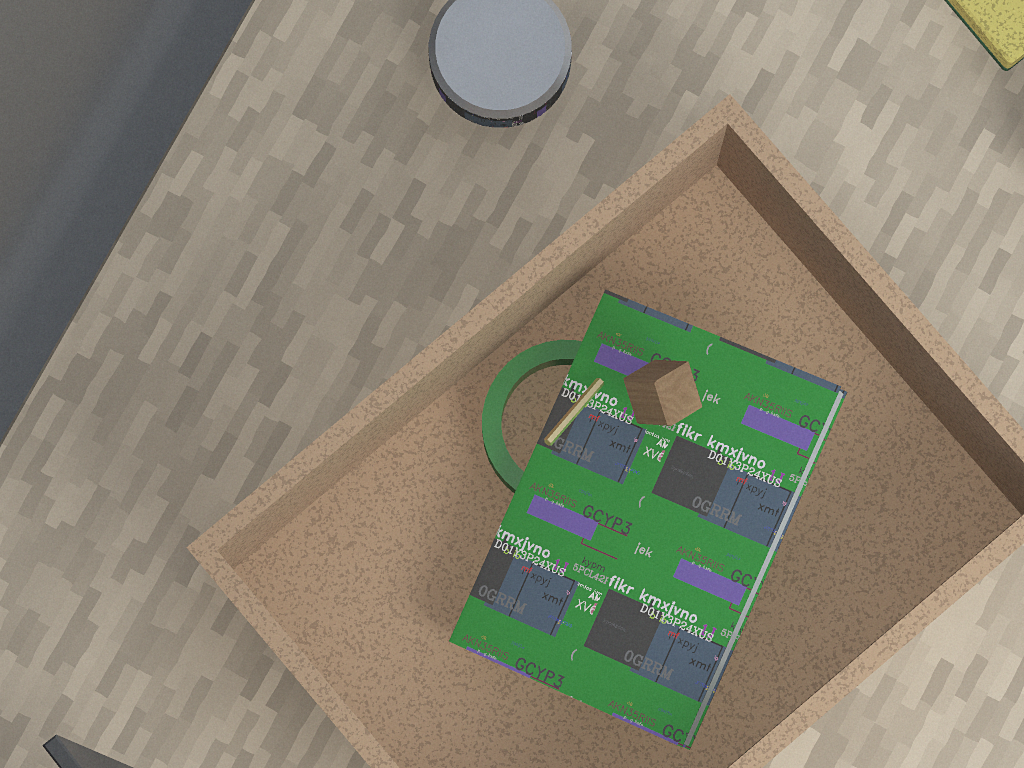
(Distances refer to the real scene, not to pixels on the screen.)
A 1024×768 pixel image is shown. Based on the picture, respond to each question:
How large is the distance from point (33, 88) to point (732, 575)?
1.574 ft

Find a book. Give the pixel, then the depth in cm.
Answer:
[648,524], 213.9 cm

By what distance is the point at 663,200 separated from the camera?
219.7cm

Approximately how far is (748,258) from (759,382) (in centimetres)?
11.8

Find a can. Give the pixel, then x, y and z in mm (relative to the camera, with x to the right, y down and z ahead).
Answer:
[500, 59], at (-7, -192, 2211)

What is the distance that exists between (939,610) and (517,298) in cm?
29.3

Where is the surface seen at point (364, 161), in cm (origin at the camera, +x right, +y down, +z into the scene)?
(-8.8, -13.3, 223.8)

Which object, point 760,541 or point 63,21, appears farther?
point 760,541

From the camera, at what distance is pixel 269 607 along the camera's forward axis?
2196mm

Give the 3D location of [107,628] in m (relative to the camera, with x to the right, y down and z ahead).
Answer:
(-0.238, 0.144, 2.198)

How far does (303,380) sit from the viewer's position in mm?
2219

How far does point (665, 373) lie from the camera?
210.9 centimetres

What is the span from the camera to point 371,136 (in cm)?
224.0

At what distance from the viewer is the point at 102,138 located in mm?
2232

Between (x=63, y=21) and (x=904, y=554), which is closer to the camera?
(x=63, y=21)

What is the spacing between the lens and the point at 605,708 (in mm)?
2127

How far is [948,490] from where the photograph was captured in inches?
86.86

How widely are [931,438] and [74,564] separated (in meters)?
0.511

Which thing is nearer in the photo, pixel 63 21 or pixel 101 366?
pixel 63 21
